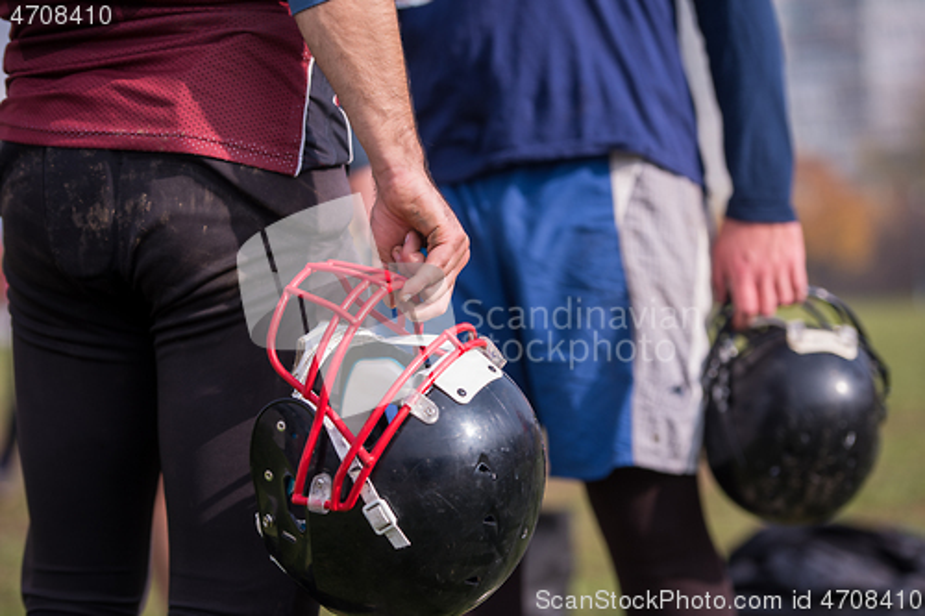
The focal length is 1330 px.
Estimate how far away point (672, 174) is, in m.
1.58
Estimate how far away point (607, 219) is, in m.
1.56
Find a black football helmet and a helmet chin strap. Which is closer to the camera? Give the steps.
Black football helmet: at (794, 409), depth ~ 160.2 cm
Helmet chin strap: at (341, 446), depth ~ 113.8 cm
Depths: 113.8 < 160.2
Closer: helmet chin strap
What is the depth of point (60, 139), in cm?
119.6
